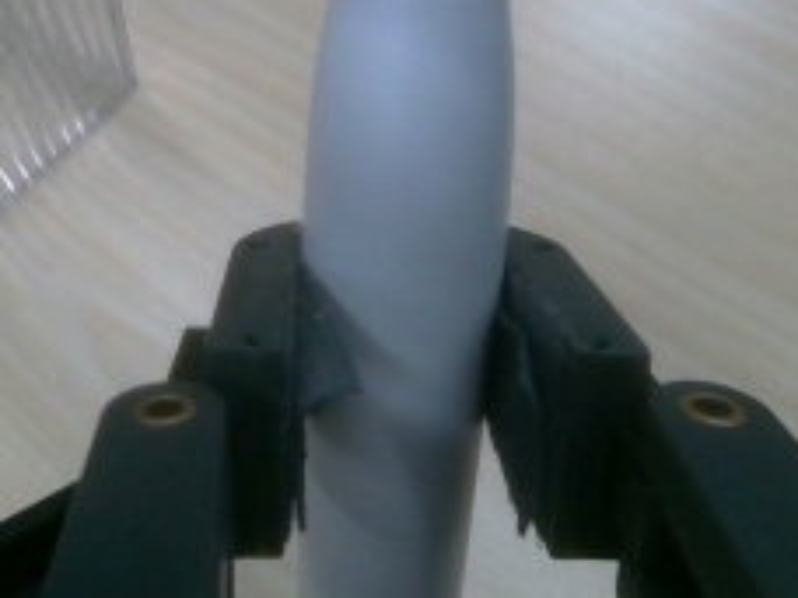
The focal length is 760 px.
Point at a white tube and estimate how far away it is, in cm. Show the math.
Pixel: (411, 103)
Endpoints: (326, 289), (494, 291)
Apparent size = √((494 - 326)² + (291 - 289)²) = 168 px
Real size ≈ 1.9 cm
Distance = focal length · real size / apparent size = 760 · 1.9 / 168 = 8.6 cm
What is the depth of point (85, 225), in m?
0.236
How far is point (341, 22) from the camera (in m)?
0.082
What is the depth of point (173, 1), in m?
0.282
